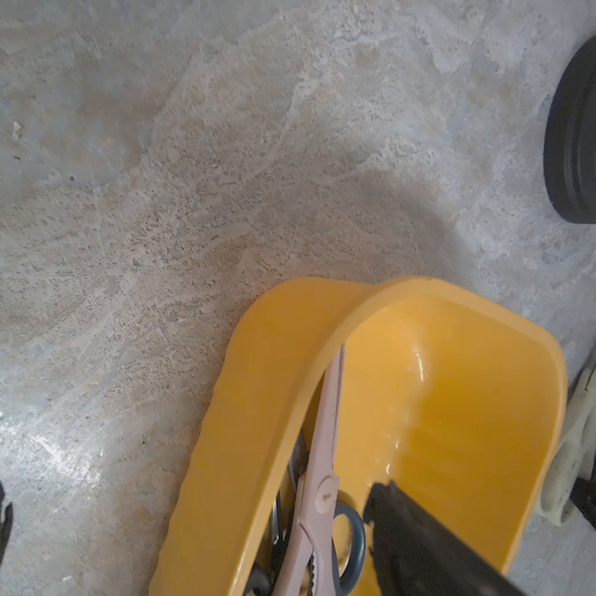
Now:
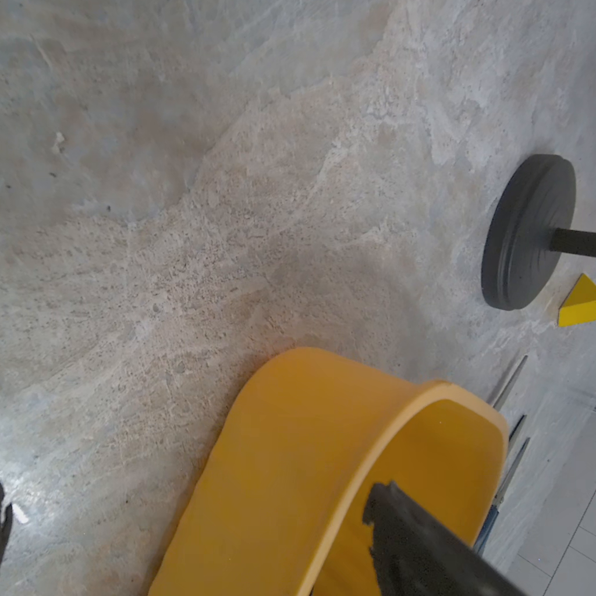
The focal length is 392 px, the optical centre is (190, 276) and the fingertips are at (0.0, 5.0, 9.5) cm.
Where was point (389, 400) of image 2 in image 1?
[350, 302]
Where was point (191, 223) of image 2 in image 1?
[155, 180]
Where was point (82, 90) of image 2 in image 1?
[28, 82]
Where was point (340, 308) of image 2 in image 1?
[348, 244]
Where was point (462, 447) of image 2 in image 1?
[499, 374]
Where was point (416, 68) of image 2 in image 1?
out of view
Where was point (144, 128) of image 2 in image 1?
[91, 103]
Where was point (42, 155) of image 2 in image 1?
[5, 143]
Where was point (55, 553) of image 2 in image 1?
[83, 487]
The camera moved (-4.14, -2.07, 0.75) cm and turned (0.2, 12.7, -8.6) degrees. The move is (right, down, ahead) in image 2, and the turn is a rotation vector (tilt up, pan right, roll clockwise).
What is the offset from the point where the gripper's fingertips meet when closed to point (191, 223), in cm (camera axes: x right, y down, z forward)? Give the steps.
In image 1: (155, 180)
Lens distortion: small
With the camera's turn undone = (155, 180) rotated by (-0.2, -12.7, 8.6) degrees = (80, 166)
Shift in x = 80 - 191 = -111 px
Pixels from centre = 80 - 190 = -110 px
Depth = (focal length * move right - pixels from centre * move ahead) / shift = (392 * (-4.14) - (-110) * 0.75) / (-111) = (-1622.88 - (-82.5)) / (-111) = -1540.38 / (-111) = 13.9 cm
Right of the camera: about 0.0 cm
Down from the camera: about -1.7 cm
Offset = (right, down, depth) - fingertips = (0.0, -1.7, 13.9) - (0.0, 5.0, 9.5) = (0.0, -6.7, 4.4) cm
Would the fingertips close on that exact spot? no
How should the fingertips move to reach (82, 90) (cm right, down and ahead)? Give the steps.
In image 1: (28, 82)
Lens distortion: small
With the camera's turn undone = (28, 82) rotated by (-0.2, -12.7, 8.6) degrees = (-49, 29)
Shift in x = -49 - 82 = -131 px
Pixels from centre = -49 - 190 = -239 px
Depth = (focal length * move right - pixels from centre * move ahead) / shift = (392 * (-4.14) - (-239) * 0.75) / (-131) = (-1622.88 - (-179.25)) / (-131) = -1443.63 / (-131) = 11.0 cm
Right of the camera: about -3.0 cm
Down from the camera: about -4.9 cm
Offset = (right, down, depth) - fingertips = (-3.0, -4.9, 11.0) - (0.0, 5.0, 9.5) = (-3.0, -9.9, 1.5) cm
Would the fingertips close on that exact spot? no
